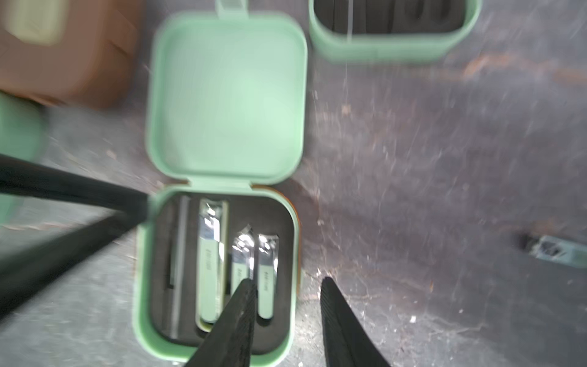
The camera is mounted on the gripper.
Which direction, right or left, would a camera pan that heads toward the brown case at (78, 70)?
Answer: Left
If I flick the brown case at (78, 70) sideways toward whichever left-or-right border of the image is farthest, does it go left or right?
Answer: Right
